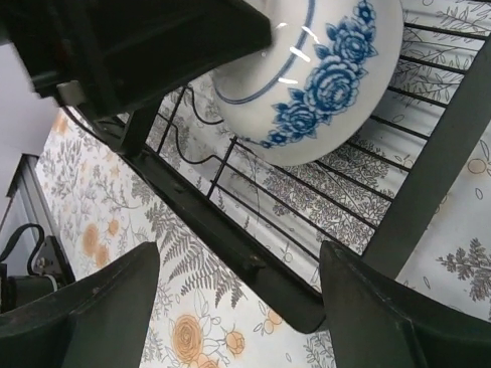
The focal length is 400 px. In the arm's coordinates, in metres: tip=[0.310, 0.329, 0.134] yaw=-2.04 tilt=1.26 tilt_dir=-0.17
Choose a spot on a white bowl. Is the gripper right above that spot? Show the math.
White bowl: at (296, 98)
Spot straight below the gripper: (375, 272)
Gap right in the image ≈ 0.010 m, ignoring height (the point only appears left of the landing spot because of the viewpoint)
Gap up in the image ≈ 0.073 m
Image right, in the arm's axes = (cos(yaw), sin(yaw)) = (cos(-2.04), sin(-2.04)) = (-0.452, -0.892)
Image up, in the arm's axes = (-sin(yaw), cos(yaw)) = (0.892, -0.452)
Move = gap right * image right + gap up * image up = 0.010 * (-0.452, -0.892) + 0.073 * (0.892, -0.452) = (0.061, -0.042) m
New position = tip + move = (0.310, 0.329) + (0.061, -0.042) = (0.371, 0.287) m
Distance to move = sqrt(0.061^2 + (-0.042)^2) = 0.074 m
Lined up (within 0.02 m)? 0.074 >= 0.02, so no
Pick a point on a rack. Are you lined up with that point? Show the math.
Rack: at (365, 198)
Spot straight below the gripper: (375, 272)
Gap right in the image ≈ -0.002 m
Gap up in the image ≈ 0.045 m
Image right, in the arm's axes = (cos(yaw), sin(yaw)) = (cos(-2.04), sin(-2.04)) = (-0.452, -0.892)
Image up, in the arm's axes = (-sin(yaw), cos(yaw)) = (0.892, -0.452)
Move = gap right * image right + gap up * image up = -0.002 * (-0.452, -0.892) + 0.045 * (0.892, -0.452) = (0.041, -0.019) m
New position = tip + move = (0.310, 0.329) + (0.041, -0.019) = (0.351, 0.310) m
Distance to move = sqrt(0.041^2 + (-0.019)^2) = 0.045 m
Lined up (within 0.02 m)? 0.045 >= 0.02, so no
